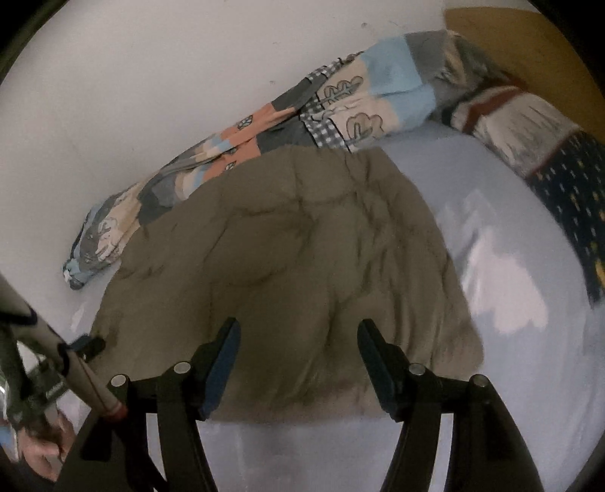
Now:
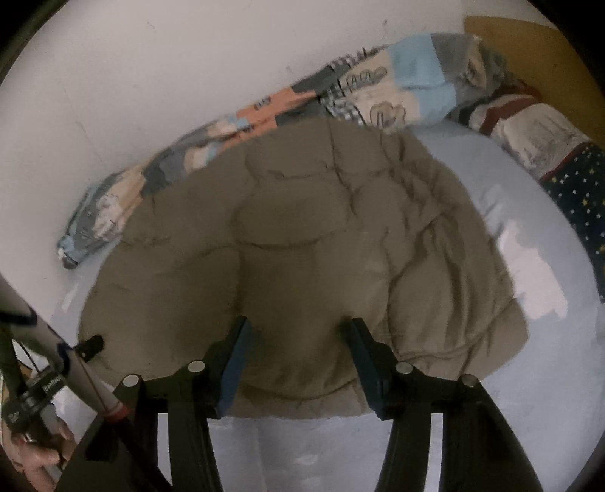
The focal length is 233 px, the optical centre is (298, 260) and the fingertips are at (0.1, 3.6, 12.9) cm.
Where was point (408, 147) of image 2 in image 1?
[374, 165]
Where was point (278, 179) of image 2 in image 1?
[245, 215]
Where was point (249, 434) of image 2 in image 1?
[232, 438]
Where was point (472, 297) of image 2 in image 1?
[412, 326]
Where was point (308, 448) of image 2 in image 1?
[281, 450]
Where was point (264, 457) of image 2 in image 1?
[245, 458]
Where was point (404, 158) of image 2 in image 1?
[370, 178]
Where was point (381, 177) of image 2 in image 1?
[343, 203]
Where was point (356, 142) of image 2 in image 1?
[318, 169]
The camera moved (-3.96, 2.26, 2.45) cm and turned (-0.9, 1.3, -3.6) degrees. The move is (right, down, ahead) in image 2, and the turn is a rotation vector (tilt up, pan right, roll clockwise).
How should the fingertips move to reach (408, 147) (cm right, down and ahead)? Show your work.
Match in image 1: (374, 165)
Lens distortion: too large to triangulate
Estimated depth ≈ 23.5 cm
Right of the camera ≈ 13.4 cm
Down from the camera ≈ -13.7 cm
From the fingertips = (right, down, depth) - fingertips = (13.4, -13.7, 23.5) - (0.1, 3.6, 12.9) = (13.3, -17.3, 10.6) cm
Is that point where the fingertips would close? no
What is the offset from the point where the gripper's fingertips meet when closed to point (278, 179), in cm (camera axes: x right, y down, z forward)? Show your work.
Match in image 1: (245, 215)
Lens distortion: small
Without the rotation = (245, 215) rotated by (0.9, -1.3, 3.6) degrees = (242, 208)
Shift in x = 242 - 278 = -36 px
Pixels from centre = 242 - 298 = -56 px
Depth = (focal length × move right - pixels from centre × move ahead) / shift = (233 × (-3.96) - (-56) × 2.45) / (-36) = (-922.68 - (-137.2)) / (-36) = -785.48 / (-36) = 21.8 cm
Right of the camera ≈ -2.0 cm
Down from the camera ≈ -7.9 cm
From the fingertips = (right, down, depth) - fingertips = (-2.0, -7.9, 21.8) - (0.1, 3.6, 12.9) = (-2.1, -11.5, 8.9) cm
Is that point where the fingertips would close? no
